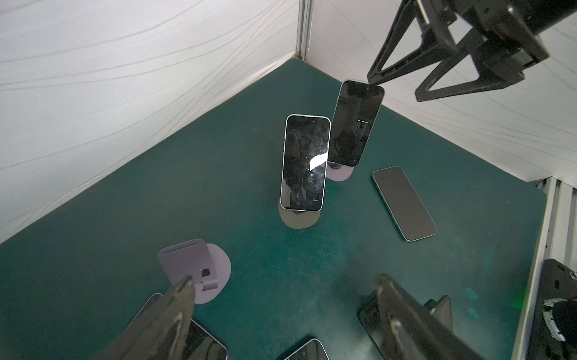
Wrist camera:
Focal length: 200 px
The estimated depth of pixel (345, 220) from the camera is 39.5 centimetres.
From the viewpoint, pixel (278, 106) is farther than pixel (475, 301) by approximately 22.0 centimetres.
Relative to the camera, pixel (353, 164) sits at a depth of 39.4 centimetres.
